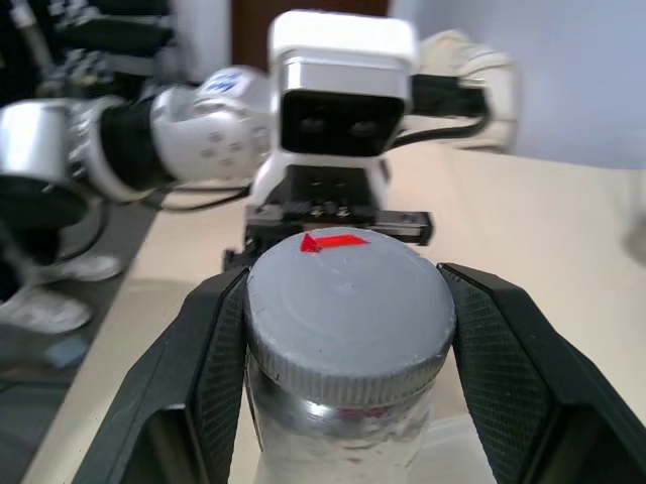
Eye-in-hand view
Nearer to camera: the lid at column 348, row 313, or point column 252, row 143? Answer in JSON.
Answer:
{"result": "lid at column 348, row 313"}
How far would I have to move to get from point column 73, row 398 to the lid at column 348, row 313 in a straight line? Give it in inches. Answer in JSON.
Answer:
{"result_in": 11.6}
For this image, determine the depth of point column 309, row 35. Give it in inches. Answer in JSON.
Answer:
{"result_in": 5.0}
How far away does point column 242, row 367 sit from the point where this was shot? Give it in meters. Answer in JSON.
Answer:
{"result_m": 0.087}
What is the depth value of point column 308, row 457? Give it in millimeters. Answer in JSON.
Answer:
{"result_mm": 93}
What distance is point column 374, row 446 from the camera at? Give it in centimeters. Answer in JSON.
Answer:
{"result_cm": 8.9}
